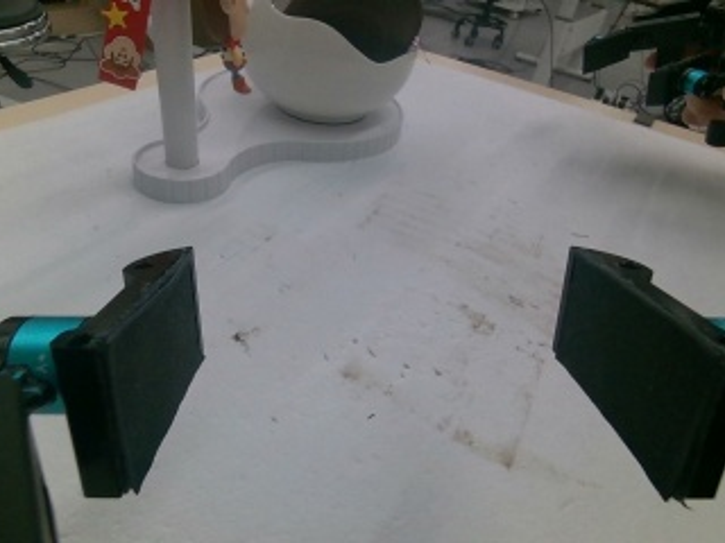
Give a pixel on a post, and its distance along the optical axis in inches.
column 173, row 84, 10.5 inches
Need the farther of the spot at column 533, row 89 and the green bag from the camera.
Not found
How far away does the spot at column 236, row 290 sit from the point where this was shot?
9.4 inches
